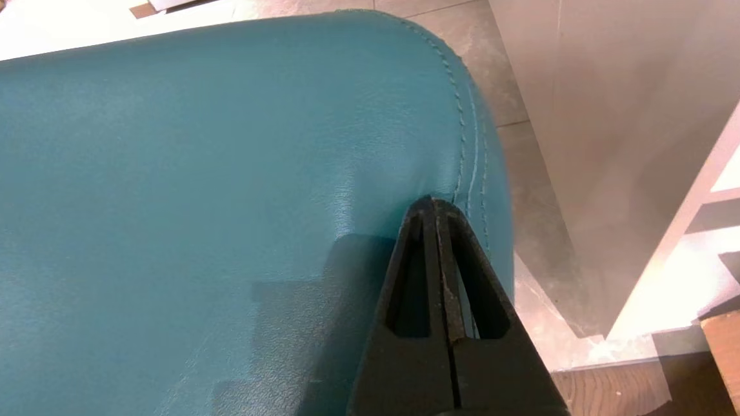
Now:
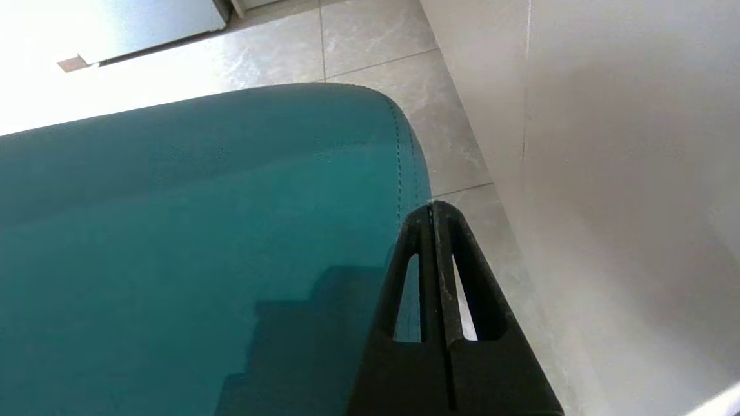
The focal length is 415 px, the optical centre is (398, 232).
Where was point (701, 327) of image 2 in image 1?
[677, 176]
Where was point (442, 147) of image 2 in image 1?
[483, 88]
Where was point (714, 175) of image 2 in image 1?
[689, 46]
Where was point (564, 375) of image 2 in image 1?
[579, 282]
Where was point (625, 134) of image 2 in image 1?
[635, 34]
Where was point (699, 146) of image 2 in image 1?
[681, 25]
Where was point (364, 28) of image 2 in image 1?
out of view
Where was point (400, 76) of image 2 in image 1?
[446, 23]
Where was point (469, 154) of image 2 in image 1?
[507, 95]
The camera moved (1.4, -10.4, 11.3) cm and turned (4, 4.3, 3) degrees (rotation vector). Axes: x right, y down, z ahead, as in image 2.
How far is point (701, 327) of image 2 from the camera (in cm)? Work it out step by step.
Same point in image 1: (677, 176)
Lens distortion: small
Without the rotation = (677, 176) rotated by (-4, -4.3, -3) degrees = (630, 194)
Parallax in y = 194 − 327 = -133 px
Pixels from centre = 194 − 232 = -38 px
Depth = (focal length × move down − pixels from centre × move ahead) / parallax = (415 × (-10.4) − (-38) × 11.3) / (-133) = (-4316 − (-429.4)) / (-133) = -3886.6 / (-133) = 29.2 cm
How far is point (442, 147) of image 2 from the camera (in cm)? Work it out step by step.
Same point in image 1: (483, 88)
Lens distortion: small
Without the rotation = (483, 88) rotated by (-4, -4.3, -3) degrees = (443, 118)
Parallax in y = 118 − 147 = -29 px
Pixels from centre = 118 − 232 = -114 px
Depth = (focal length × move down − pixels from centre × move ahead) / parallax = (415 × (-10.4) − (-114) × 11.3) / (-29) = (-4316 − (-1288.2)) / (-29) = -3027.8 / (-29) = 104.4 cm
